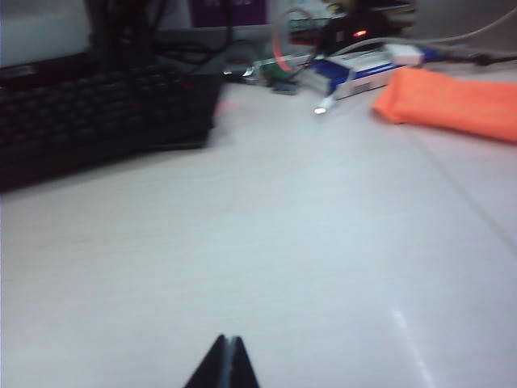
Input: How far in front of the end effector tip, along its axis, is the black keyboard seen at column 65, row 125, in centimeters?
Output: 29.1 cm
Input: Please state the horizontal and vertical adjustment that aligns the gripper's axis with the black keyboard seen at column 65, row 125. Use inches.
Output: 7.6 in left, 1.5 in down
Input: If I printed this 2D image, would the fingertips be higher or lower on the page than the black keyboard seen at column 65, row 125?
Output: lower
